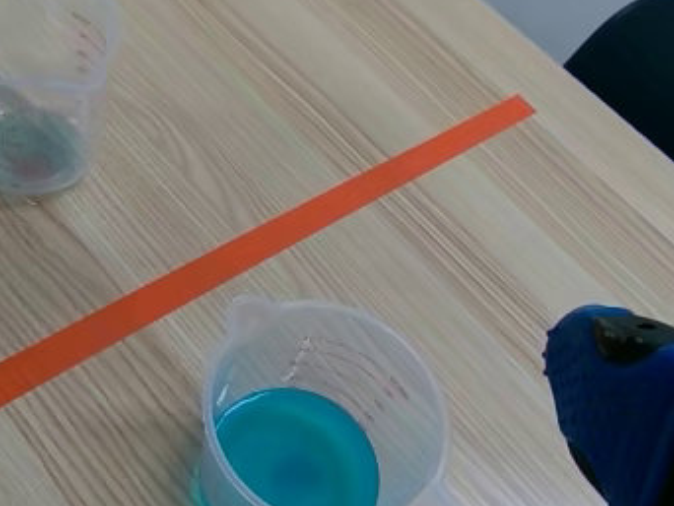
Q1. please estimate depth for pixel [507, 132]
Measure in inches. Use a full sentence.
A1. The depth of pixel [507, 132] is 21.4 in.

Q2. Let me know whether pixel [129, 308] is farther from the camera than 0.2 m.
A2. yes

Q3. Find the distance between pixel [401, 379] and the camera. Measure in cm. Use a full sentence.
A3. From the lens, pixel [401, 379] is about 31.1 cm away.

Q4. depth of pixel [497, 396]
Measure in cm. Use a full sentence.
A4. The distance from the camera to pixel [497, 396] is 40.8 cm.

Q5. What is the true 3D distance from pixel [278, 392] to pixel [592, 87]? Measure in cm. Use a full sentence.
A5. The vector from pixel [278, 392] to pixel [592, 87] has a length of 42.0 cm.

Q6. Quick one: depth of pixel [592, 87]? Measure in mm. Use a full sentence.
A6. The distance between the lens and pixel [592, 87] is 632 mm.

